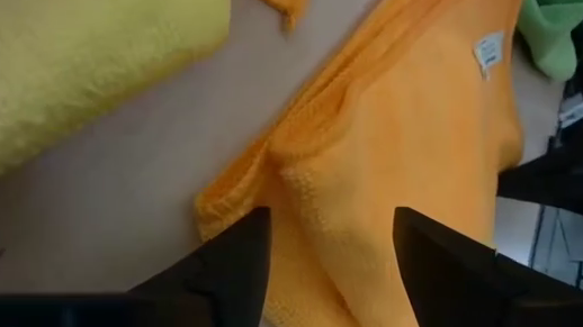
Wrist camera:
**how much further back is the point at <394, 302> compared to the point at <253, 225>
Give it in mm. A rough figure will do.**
35mm

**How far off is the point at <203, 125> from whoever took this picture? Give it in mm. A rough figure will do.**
95mm

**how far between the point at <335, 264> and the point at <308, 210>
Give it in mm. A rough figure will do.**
21mm

